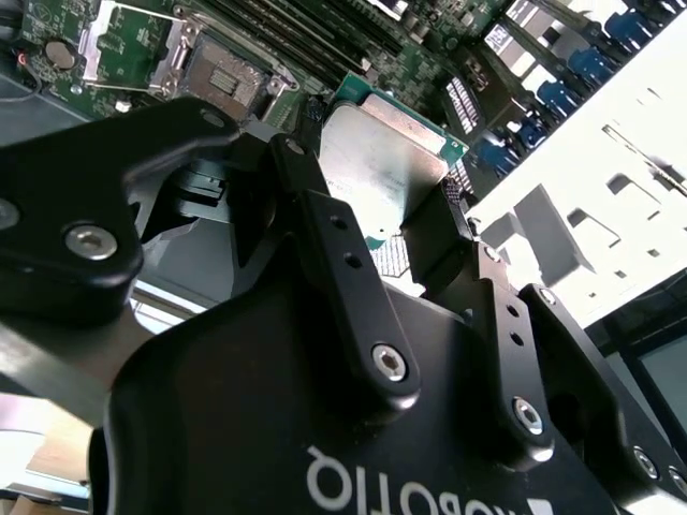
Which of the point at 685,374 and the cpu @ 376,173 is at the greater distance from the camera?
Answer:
the point at 685,374
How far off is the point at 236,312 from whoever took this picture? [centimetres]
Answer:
7.4 centimetres
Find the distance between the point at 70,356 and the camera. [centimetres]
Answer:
6.2 centimetres
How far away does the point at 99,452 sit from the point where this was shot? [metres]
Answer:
0.061 metres
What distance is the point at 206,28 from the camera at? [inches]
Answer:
12.1 inches
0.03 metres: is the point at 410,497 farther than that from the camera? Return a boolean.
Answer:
true
